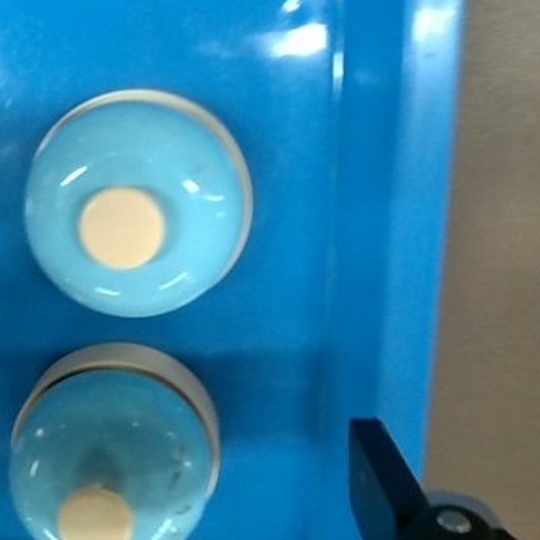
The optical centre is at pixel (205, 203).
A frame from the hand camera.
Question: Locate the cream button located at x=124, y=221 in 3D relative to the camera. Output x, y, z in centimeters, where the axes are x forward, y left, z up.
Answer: [14.9, 1.9, -0.4]

